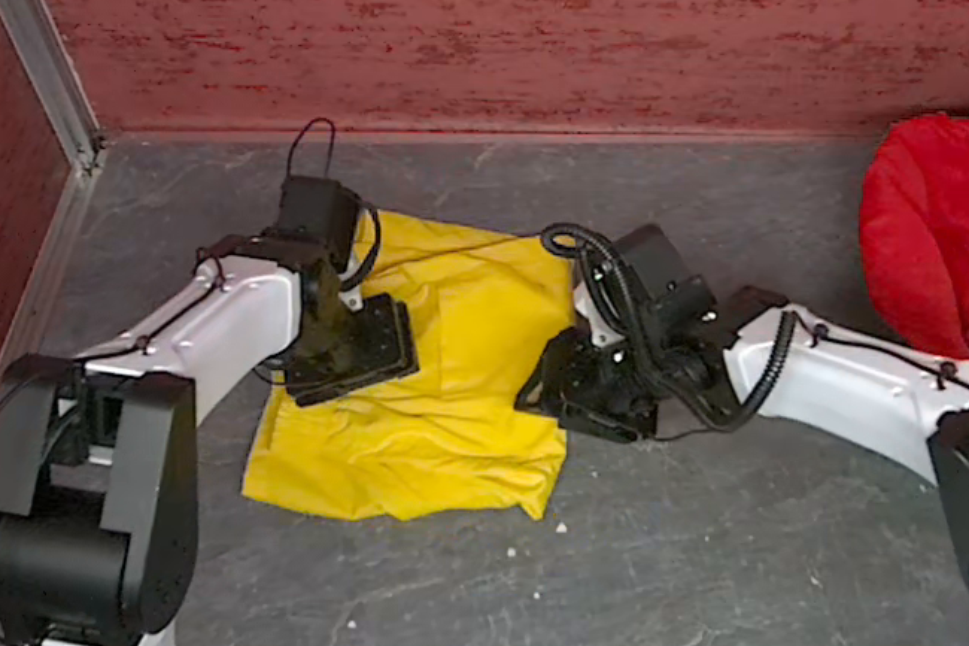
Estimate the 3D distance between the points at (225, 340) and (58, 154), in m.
0.754
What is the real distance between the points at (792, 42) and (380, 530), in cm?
65.9
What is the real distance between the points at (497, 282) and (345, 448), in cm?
21.6
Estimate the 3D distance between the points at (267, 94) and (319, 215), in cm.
47.4
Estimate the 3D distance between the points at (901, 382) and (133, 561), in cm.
40.8
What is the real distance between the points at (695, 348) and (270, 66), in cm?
67.7
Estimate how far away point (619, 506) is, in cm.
95.1
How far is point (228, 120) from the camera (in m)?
1.255
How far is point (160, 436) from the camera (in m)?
0.516
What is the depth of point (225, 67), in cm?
120.1
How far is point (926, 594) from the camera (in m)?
0.906
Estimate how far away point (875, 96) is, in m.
1.222
